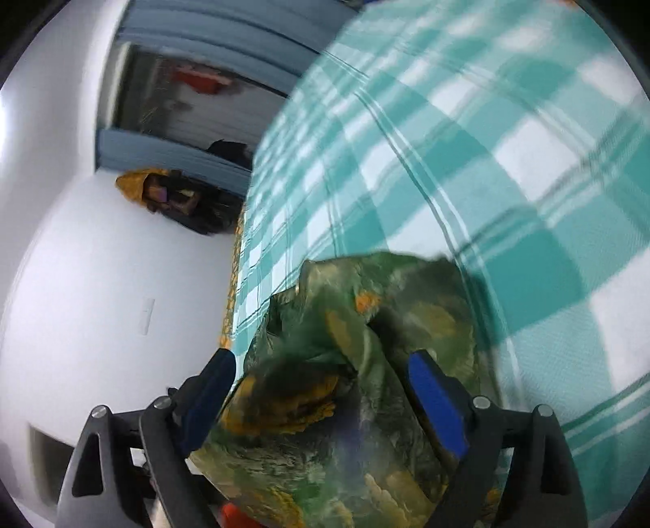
(1) distance camera the spot at pixel [166, 308]
Report lengths in feet. A rough figure will do. Answer in a sentence.
Solution: The z-distance from the camera to the spot at pixel [166, 308] is 6 ft.
(2) In this picture, how far from the camera is the spot at pixel [410, 170]? Report lengths in feet. A rough figure will do. Answer in a sentence.
Solution: From where the picture was taken, the spot at pixel [410, 170] is about 1 ft away.
(3) How far is the spot at pixel [142, 113] from me, looking through this camera? Report lengths in feet. A rough figure will do. Answer in a sentence.
Solution: In this image, the depth of the spot at pixel [142, 113] is roughly 7 ft.
(4) is the spot at pixel [204, 315] more distant from the lens than the spot at pixel [513, 297]
Write 1 for yes and 0 for no.
Solution: 1
(5) How far off is the spot at pixel [513, 297] from the spot at pixel [142, 113]? Report lengths in feet. A rough figure will do. Answer in a sentence.
Solution: Between the spot at pixel [142, 113] and the spot at pixel [513, 297], the distance is 13 ft.
(6) How long would a straight line from the spot at pixel [479, 172] to the spot at pixel [150, 109] be? Report lengths in feet. A rough figure will do. Answer in a sentence.
Solution: The direct distance between the spot at pixel [479, 172] and the spot at pixel [150, 109] works out to 13 ft.
